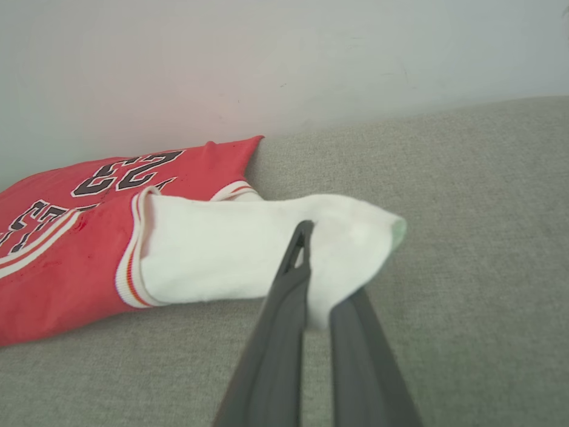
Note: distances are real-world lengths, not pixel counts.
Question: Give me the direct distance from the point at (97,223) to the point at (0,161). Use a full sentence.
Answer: The Euclidean distance from the point at (97,223) to the point at (0,161) measures 21.8 inches.

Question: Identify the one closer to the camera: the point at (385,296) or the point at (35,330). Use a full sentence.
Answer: Between the point at (385,296) and the point at (35,330), the one that comes first in depth is the point at (385,296).

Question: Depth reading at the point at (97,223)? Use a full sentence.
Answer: From the viewpoint of this photo, the point at (97,223) is 7.1 inches away.

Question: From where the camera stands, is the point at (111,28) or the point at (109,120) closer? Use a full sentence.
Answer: Between the point at (109,120) and the point at (111,28), the nearer to the camera turns out to be the point at (111,28).

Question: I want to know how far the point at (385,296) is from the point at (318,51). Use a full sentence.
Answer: The segment joining the point at (385,296) and the point at (318,51) has a length of 12.7 inches.

